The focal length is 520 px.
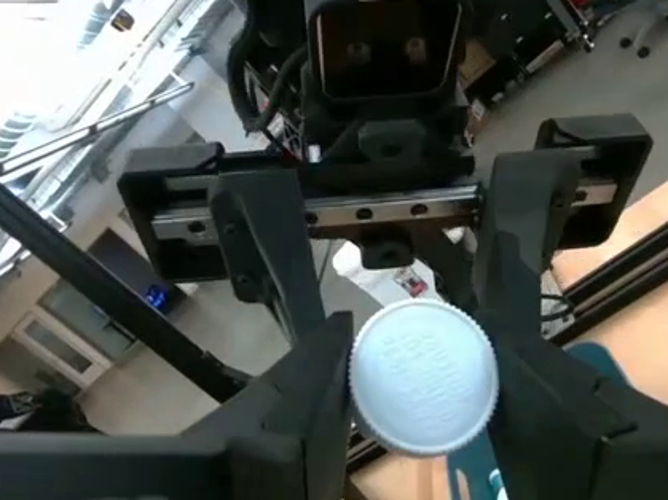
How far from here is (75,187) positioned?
4.771 m

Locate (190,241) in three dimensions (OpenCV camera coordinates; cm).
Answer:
(-5.4, -0.3, 19.8)

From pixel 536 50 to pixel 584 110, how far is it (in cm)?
125.8

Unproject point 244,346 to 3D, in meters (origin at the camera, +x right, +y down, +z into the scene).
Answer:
(-0.663, 0.721, 3.914)

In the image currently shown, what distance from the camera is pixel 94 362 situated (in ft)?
16.852

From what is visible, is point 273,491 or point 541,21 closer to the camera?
point 273,491

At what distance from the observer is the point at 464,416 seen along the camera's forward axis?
0.081 metres

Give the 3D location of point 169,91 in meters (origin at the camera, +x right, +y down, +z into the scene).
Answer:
(-1.474, -1.431, 4.689)

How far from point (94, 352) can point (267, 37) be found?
5.539m

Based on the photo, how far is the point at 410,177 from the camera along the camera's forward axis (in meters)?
0.186

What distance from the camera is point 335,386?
0.255ft

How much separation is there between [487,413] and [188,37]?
4.852 m

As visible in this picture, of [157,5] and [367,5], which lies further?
[157,5]

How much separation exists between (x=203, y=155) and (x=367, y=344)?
0.378 ft

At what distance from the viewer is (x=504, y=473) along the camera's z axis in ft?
0.285

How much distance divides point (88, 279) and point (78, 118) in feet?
14.161

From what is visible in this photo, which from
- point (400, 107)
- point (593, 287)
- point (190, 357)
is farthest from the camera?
point (190, 357)

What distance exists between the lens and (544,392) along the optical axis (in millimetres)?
70

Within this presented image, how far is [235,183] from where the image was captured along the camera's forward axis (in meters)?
0.161

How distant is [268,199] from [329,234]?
46 mm

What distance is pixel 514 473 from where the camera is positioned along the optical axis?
8.2cm

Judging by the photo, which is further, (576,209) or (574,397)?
(576,209)

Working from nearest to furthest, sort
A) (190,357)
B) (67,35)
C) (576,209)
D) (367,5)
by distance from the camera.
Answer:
(367,5) < (576,209) < (190,357) < (67,35)
